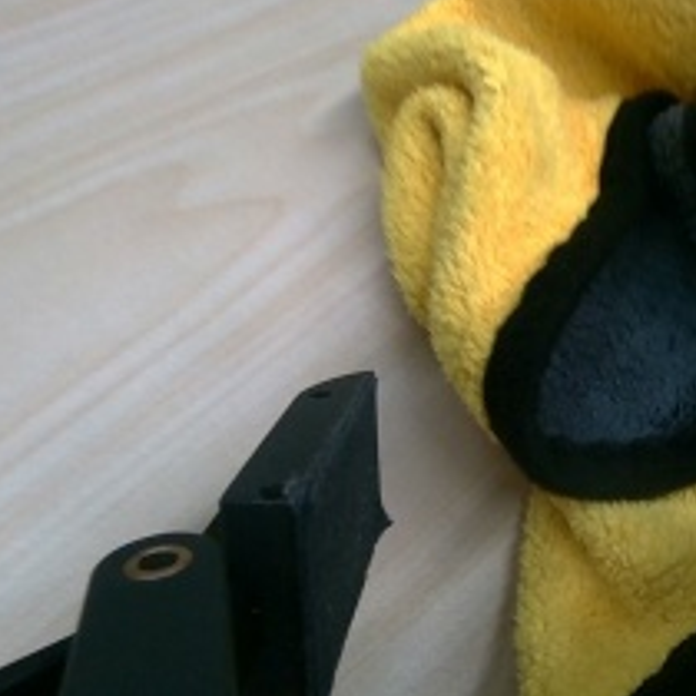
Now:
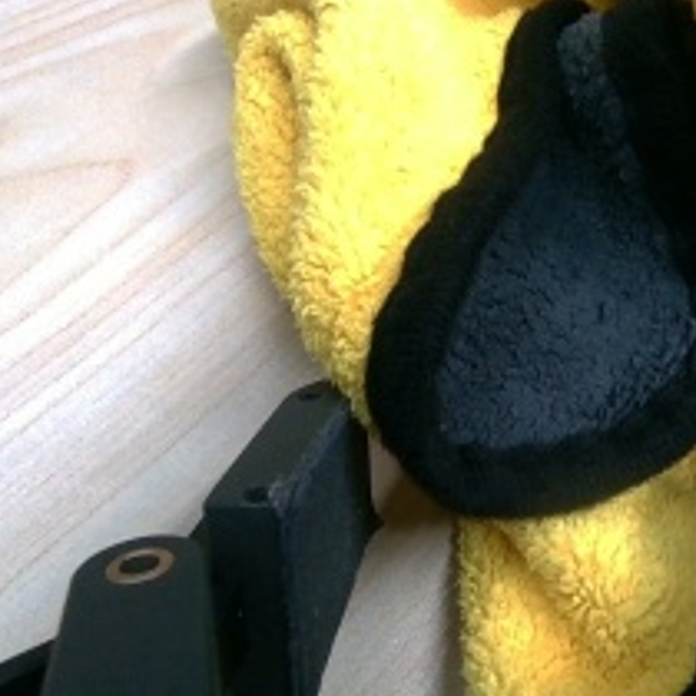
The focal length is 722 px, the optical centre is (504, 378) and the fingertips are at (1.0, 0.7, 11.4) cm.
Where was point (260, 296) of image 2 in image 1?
[387, 313]
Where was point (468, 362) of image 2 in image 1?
[561, 372]
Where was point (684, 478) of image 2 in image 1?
out of view
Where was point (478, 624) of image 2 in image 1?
[536, 582]
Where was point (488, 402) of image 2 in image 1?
[574, 406]
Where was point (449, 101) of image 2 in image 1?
[561, 171]
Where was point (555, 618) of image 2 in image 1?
[598, 582]
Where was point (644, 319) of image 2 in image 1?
out of view
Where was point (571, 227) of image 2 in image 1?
[651, 274]
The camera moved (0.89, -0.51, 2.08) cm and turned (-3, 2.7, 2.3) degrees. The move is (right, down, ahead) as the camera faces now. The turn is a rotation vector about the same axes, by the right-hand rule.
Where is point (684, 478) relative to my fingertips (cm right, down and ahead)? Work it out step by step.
Match in image 1: out of view, so can't triangulate
Depth: about 9.7 cm
Right of the camera = (x - centre x) * depth / focal length = (684 - 504) * 9.7 / 722 = 2.4 cm
Down from the camera = (y - centre y) * depth / focal length = (478 - 378) * 9.7 / 722 = 1.3 cm
Offset = (right, down, depth) - fingertips = (2.4, 1.3, 9.7) - (1.0, 0.7, 11.4) = (1.4, 0.6, -1.7) cm
Between the fingers? yes
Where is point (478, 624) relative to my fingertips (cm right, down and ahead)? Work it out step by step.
Match in image 1: (536, 582)
Lens distortion: small
Without the rotation = (536, 582) rotated by (3, -2.7, -2.3) degrees = (509, 541)
Shift in y = 541 - 624 = -83 px
Pixels from centre = 541 - 378 = 163 px
Depth = (focal length * move down - pixels from centre * move ahead) / shift = (722 * (-0.51) - 163 * 2.08) / (-83) = (-368.22 - 339.04) / (-83) = -707.26 / (-83) = 8.5 cm
Right of the camera = (x - centre x) * depth / focal length = (478 - 504) * 8.5 / 722 = -0.3 cm
Down from the camera = (y - centre y) * depth / focal length = (624 - 378) * 8.5 / 722 = 2.9 cm
Offset = (right, down, depth) - fingertips = (-0.3, 2.9, 8.5) - (1.0, 0.7, 11.4) = (-1.3, 2.2, -2.9) cm
Between the fingers? maybe
